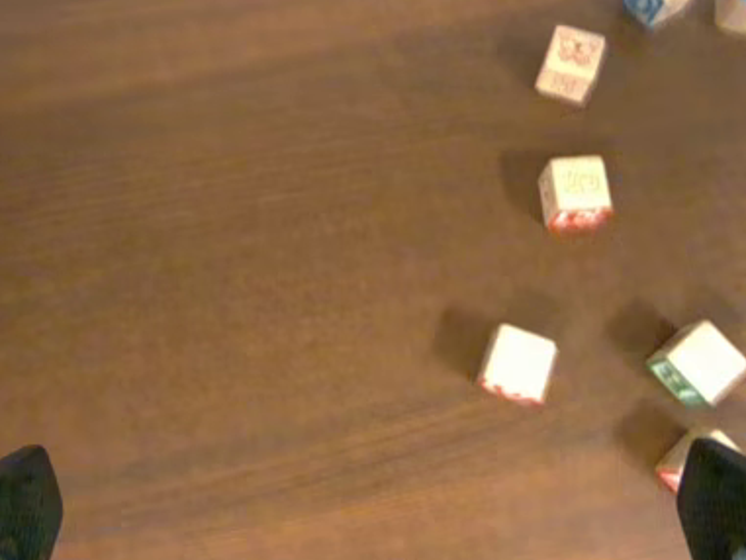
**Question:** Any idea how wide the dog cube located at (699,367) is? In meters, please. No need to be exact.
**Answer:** around 0.04 meters

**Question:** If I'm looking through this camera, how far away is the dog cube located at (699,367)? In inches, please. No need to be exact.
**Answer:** around 13 inches

